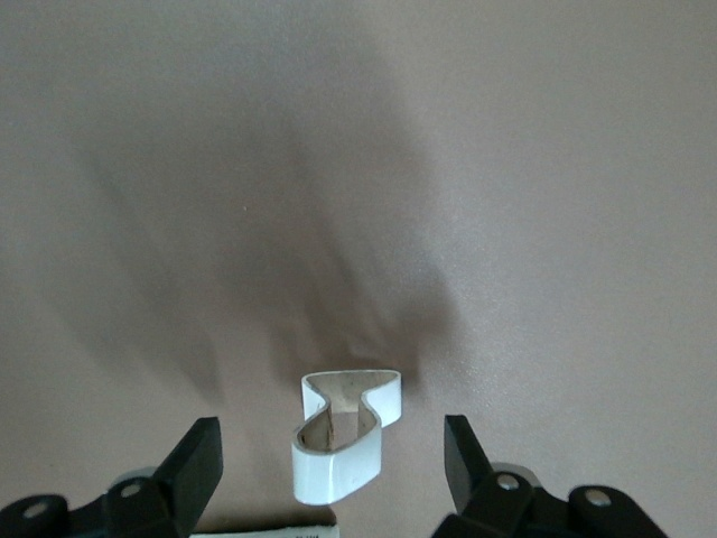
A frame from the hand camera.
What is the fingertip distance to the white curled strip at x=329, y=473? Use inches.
1.5 inches

